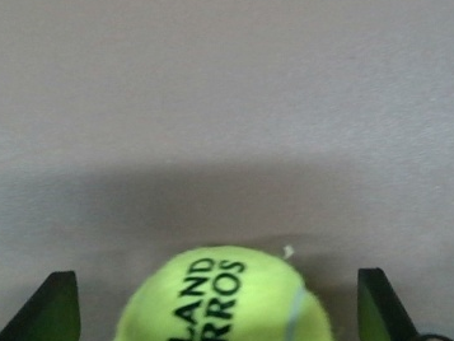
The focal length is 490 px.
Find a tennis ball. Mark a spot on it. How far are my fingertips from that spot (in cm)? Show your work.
Where the fingertips would meet: at (218, 284), depth ≈ 16.4 cm
Tennis ball: at (224, 331), depth ≈ 13.4 cm
Forward = object depth - fingertip depth = 13.4 - 16.4 = -3.0 cm
Right of the fingertips ≈ 0.4 cm
Down from the fingertips ≈ 0.2 cm
Distance = √(forward² + right² + down²) = √((-3.0)² + 0.4² + 0.2²) = 3.0 cm
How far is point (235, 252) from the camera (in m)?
0.160
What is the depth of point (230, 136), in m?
0.199
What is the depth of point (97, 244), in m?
0.199
